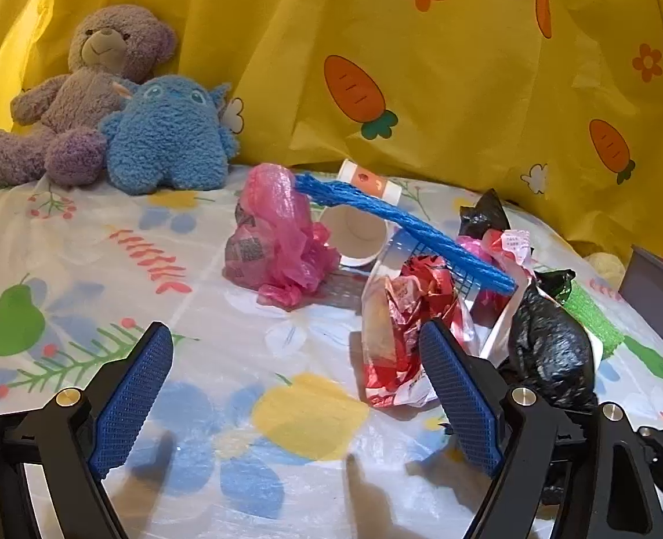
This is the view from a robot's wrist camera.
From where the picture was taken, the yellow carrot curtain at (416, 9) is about 45.7 cm away.
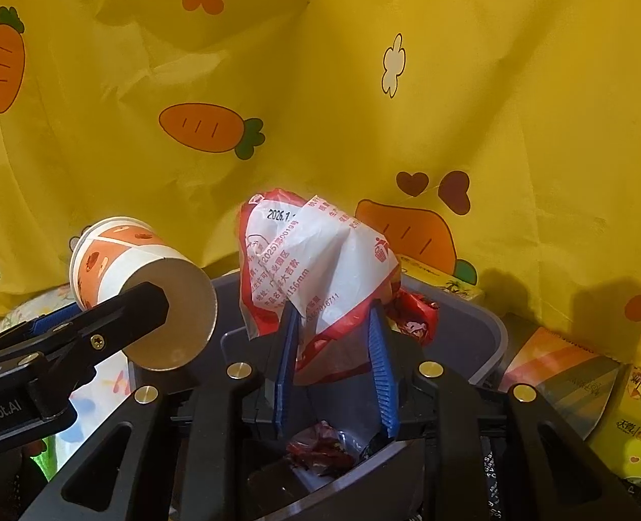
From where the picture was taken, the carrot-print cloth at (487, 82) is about 21.1 cm away.
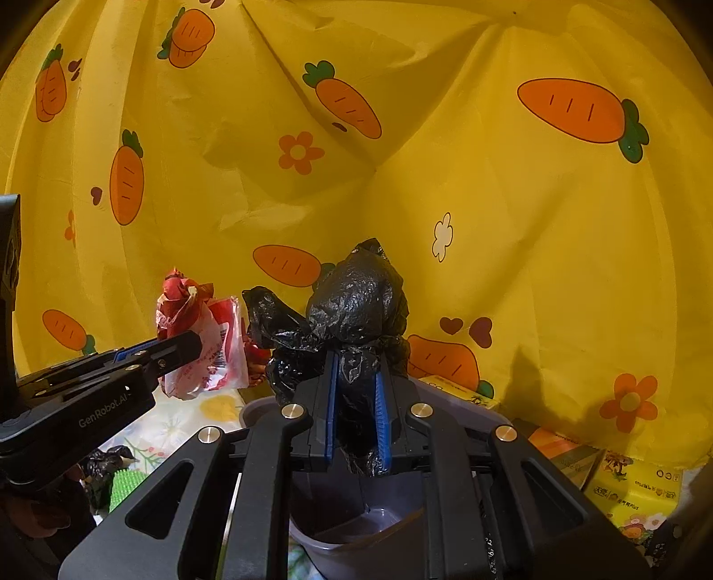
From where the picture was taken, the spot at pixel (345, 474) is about 37.1 cm away.
